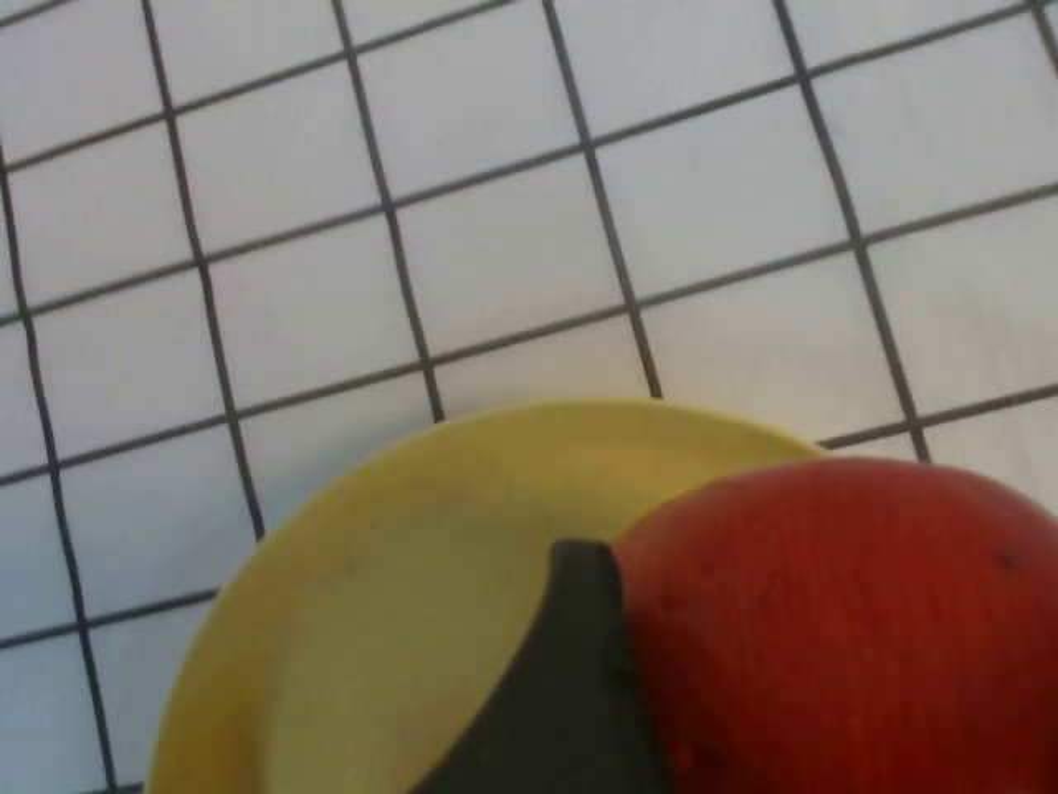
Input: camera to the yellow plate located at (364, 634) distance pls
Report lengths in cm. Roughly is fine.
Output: 22 cm
